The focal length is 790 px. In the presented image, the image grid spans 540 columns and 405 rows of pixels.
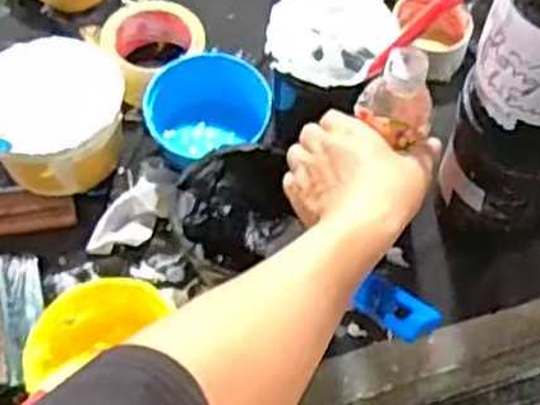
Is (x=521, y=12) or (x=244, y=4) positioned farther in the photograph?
(x=244, y=4)

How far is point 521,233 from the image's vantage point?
71.3cm

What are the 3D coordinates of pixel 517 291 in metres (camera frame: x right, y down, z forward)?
(0.237, 0.085, 0.734)

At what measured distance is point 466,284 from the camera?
0.72 meters

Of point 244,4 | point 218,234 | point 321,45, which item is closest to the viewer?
point 218,234

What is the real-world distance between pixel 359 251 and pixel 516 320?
29.5cm

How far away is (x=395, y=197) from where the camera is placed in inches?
20.45

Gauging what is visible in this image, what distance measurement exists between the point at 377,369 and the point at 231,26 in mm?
398

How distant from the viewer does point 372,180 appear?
518mm

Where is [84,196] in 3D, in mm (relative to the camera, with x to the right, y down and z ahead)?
(-172, -5, 769)

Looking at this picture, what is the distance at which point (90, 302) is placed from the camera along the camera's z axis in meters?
0.64

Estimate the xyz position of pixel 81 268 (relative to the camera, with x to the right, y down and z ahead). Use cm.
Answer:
(-16.9, 6.1, 73.6)

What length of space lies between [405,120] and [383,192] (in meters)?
0.11

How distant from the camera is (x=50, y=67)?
29.25 inches

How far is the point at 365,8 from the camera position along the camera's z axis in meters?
0.71

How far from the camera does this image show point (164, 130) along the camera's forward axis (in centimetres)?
77.1

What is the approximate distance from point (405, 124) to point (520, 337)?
0.24 metres

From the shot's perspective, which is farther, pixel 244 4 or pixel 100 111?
pixel 244 4

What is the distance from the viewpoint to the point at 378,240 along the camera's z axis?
498 mm

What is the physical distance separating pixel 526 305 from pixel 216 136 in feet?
1.13

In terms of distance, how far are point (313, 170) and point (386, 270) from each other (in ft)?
0.61

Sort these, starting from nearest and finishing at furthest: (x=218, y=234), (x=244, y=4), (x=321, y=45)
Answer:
(x=218, y=234) → (x=321, y=45) → (x=244, y=4)
